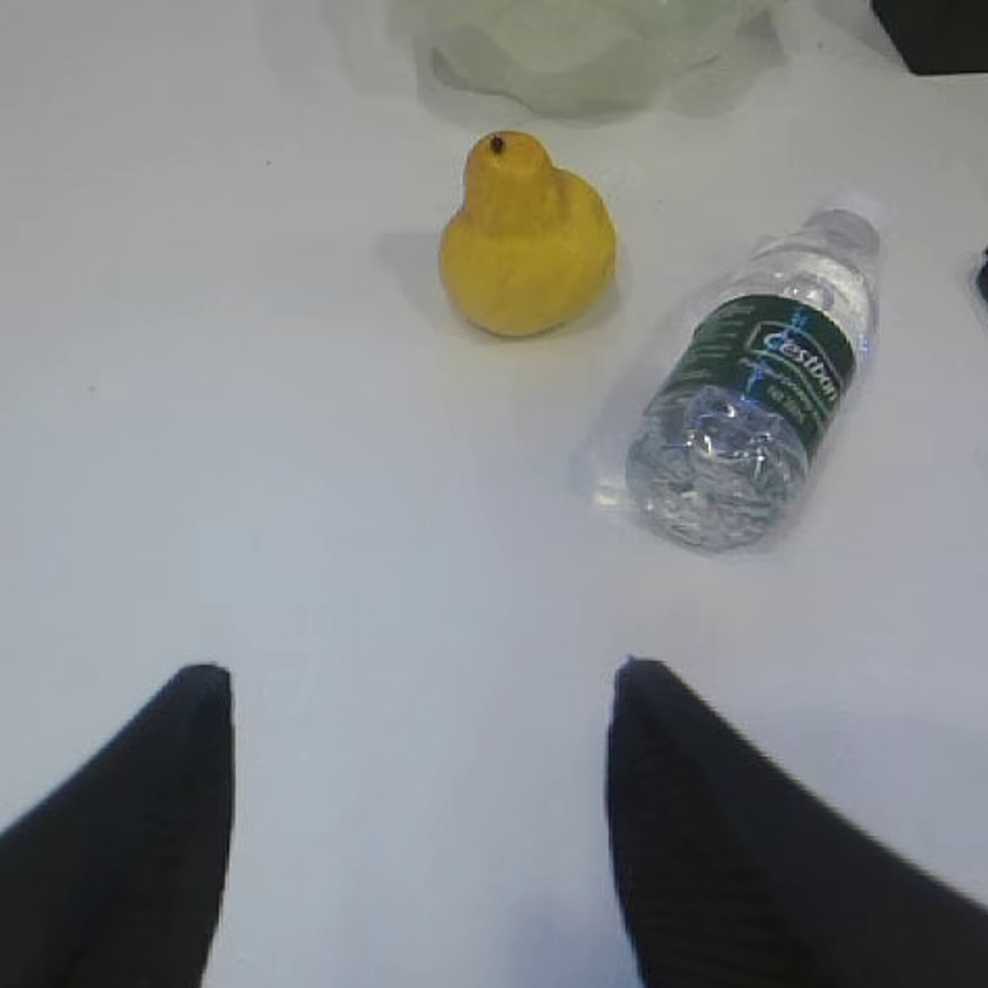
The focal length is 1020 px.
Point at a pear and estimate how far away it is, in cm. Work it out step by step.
Position in the image: (526, 232)
Edge pixels: (500, 337), (558, 167)
Apparent size = √((558 − 500)² + (337 − 167)²) = 180 px
Actual size ≈ 7.3 cm
Distance = focal length × actual size ÷ apparent size = 1020 × 7.3 ÷ 180 = 41.4 cm
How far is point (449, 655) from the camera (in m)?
0.364
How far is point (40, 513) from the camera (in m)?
0.402
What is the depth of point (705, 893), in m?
0.089
